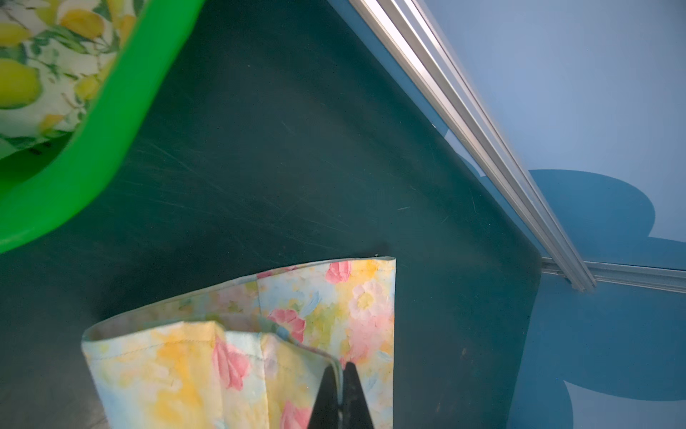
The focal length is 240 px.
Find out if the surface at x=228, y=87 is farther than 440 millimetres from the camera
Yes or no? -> No.
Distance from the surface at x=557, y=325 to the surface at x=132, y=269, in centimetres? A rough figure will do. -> About 80 centimetres, straight-line.
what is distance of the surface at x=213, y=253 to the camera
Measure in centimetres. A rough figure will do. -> Its depth is about 21 centimetres.
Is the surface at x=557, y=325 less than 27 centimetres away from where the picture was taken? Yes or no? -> No.
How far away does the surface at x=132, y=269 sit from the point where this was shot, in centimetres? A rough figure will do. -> I'd estimate 18 centimetres.
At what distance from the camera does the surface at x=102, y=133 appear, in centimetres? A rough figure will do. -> I'd estimate 10 centimetres.
